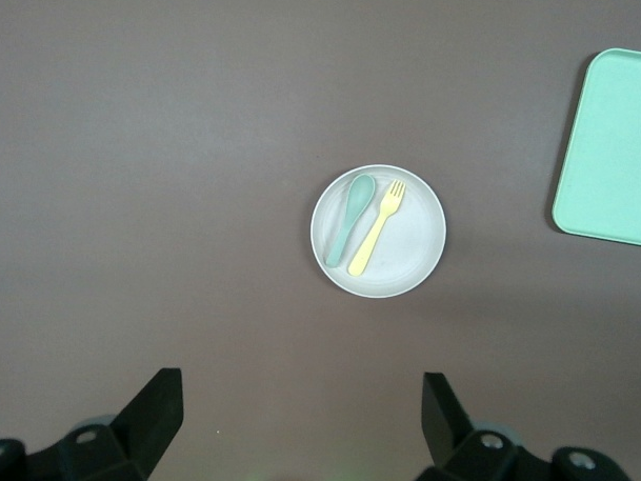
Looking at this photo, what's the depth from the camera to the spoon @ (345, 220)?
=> From where the picture was taken, the spoon @ (345, 220) is about 61.5 centimetres away.
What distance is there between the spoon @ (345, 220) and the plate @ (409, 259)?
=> The distance of the spoon @ (345, 220) from the plate @ (409, 259) is about 11.7 centimetres.
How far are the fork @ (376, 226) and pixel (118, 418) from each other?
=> The Euclidean distance from the fork @ (376, 226) to pixel (118, 418) measures 52.0 centimetres.
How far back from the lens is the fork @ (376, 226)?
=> The image puts the fork @ (376, 226) at a depth of 61.4 centimetres.
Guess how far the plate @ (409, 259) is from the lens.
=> The distance between the camera and the plate @ (409, 259) comes out to 62.7 centimetres.
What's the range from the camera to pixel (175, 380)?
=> The estimated depth of pixel (175, 380) from the camera is 14.6 centimetres.
